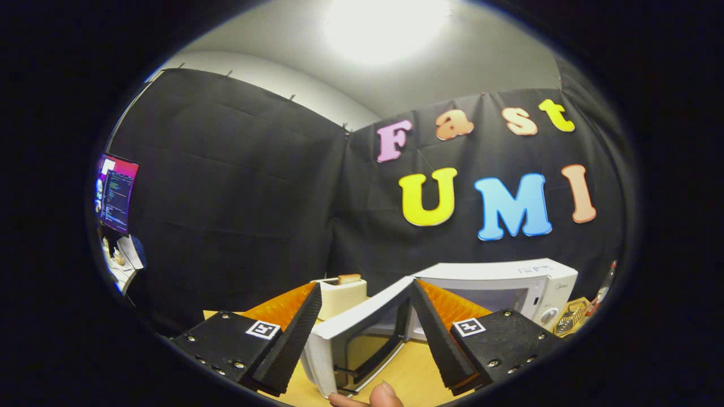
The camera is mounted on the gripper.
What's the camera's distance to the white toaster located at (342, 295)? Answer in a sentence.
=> Its depth is about 0.557 metres.
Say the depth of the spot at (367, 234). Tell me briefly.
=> About 1.019 metres.
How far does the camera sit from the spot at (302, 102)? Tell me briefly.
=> Looks like 1.550 metres.
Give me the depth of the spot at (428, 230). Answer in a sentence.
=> It's 0.817 metres away.
